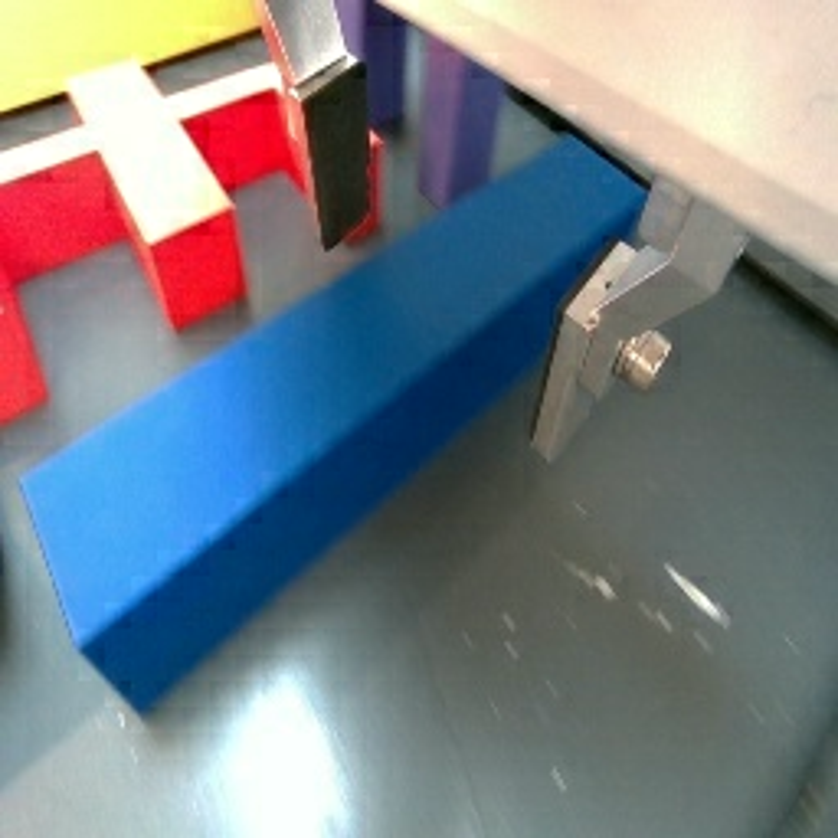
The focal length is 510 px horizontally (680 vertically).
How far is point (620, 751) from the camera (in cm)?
12.9
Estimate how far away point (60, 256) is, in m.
0.199
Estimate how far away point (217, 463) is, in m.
0.119
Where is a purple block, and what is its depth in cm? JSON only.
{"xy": [459, 99], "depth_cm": 20.2}
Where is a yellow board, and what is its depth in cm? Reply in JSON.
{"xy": [40, 40], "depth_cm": 24.6}
